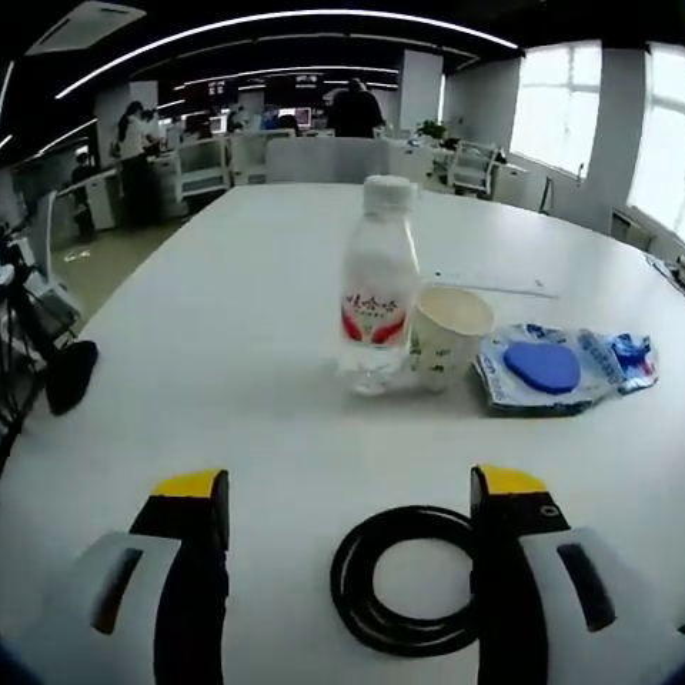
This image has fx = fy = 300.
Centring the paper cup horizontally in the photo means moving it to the left.
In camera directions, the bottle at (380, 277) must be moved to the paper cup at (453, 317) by 7.0 centimetres right, 1.9 centimetres down and 6.7 centimetres forward.
